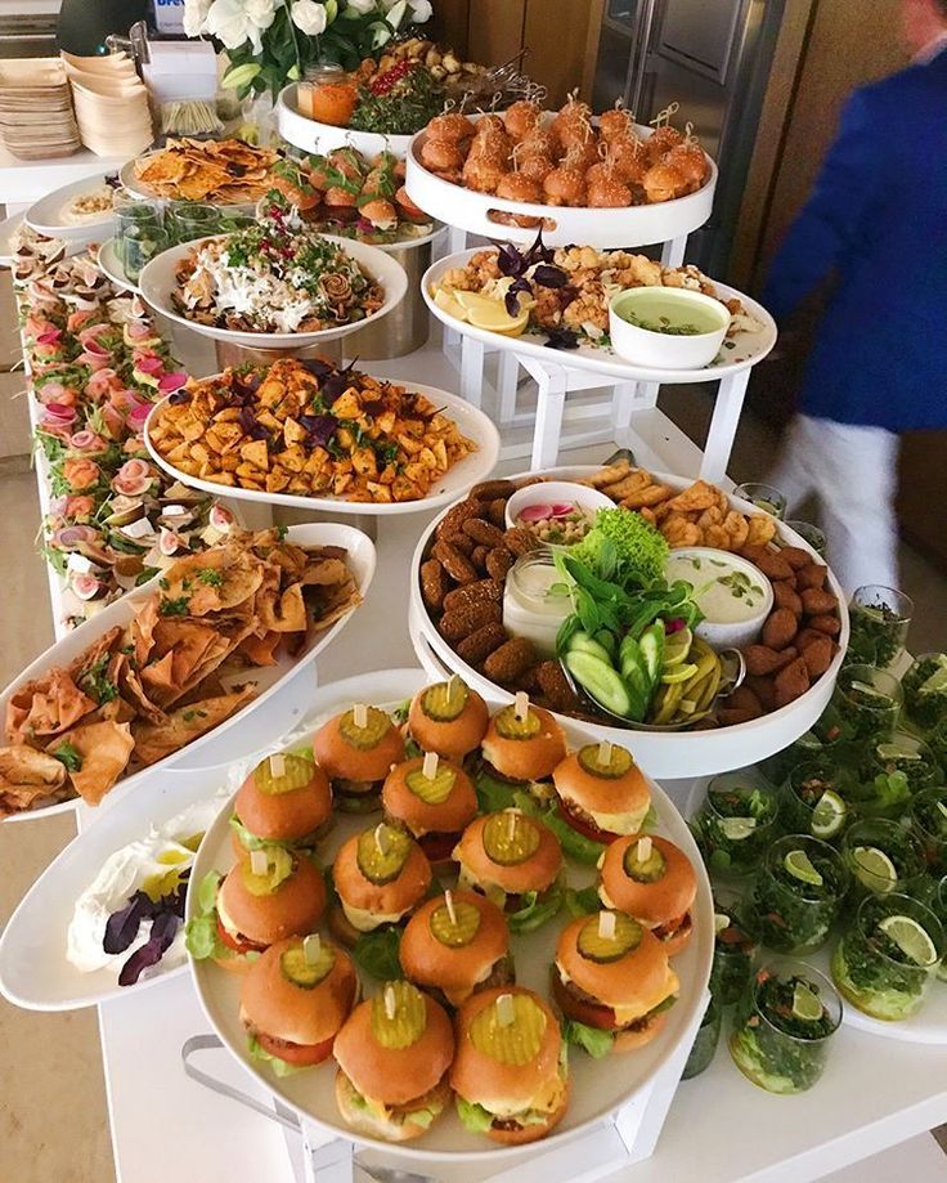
The real width of the mini slider burger seen at [394, 1063] is roughly 9.3 cm.
The real width of the white round platter seen at [530, 972] is roughly 32.1 cm.
The real width of the glass cup with salad seen at [785, 1026] is roughly 7.4 cm.
When the mini slider burger seen at [394, 1063] and the tortilla chip seen at [185, 725] are compared by camera distance, the farther is the tortilla chip.
The vector from the white round platter seen at [530, 972] to the mini slider burger seen at [394, 1063] has a length of 13.6 cm.
The glass cup with salad seen at [785, 1026] and the tortilla chip seen at [185, 725] sit about 52.9 cm from each other.
The image puts the white round platter seen at [530, 972] at a depth of 101.1 cm.
